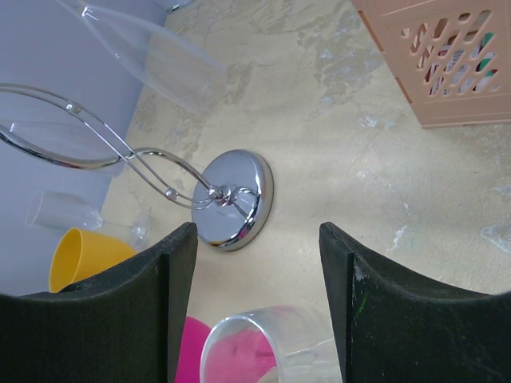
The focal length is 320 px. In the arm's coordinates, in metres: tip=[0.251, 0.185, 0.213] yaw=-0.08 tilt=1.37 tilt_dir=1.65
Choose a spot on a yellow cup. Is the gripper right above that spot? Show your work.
Yellow cup: pixel (85, 253)
Where the gripper would land: (396, 279)
Gap right in the picture ≈ -0.281 m
Gap up in the picture ≈ 0.040 m
Picture right, in the arm's axes = (cos(yaw), sin(yaw)) = (cos(-0.08), sin(-0.08)) = (0.997, -0.080)
Picture up, in the arm's axes = (-sin(yaw), cos(yaw)) = (0.080, 0.997)
Move = gap right · picture right + gap up · picture up = -0.281 · (0.997, -0.080) + 0.040 · (0.080, 0.997) = (-0.277, 0.062) m
Goal = tip + move = (0.251, 0.185) + (-0.277, 0.062) = (-0.026, 0.247) m
Length of the move = √((-0.277)² + 0.062²) = 0.284 m
Lined up (within 0.02 m)? 0.284 ≥ 0.02, so no
